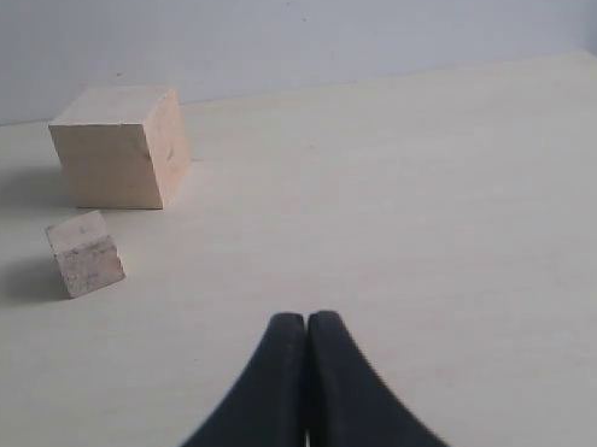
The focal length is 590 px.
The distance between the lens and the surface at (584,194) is 46.2 centimeters.
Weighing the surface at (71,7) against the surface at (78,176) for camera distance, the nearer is the surface at (78,176).
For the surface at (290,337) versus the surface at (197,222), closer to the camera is the surface at (290,337).
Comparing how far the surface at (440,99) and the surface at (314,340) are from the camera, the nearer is the surface at (314,340).
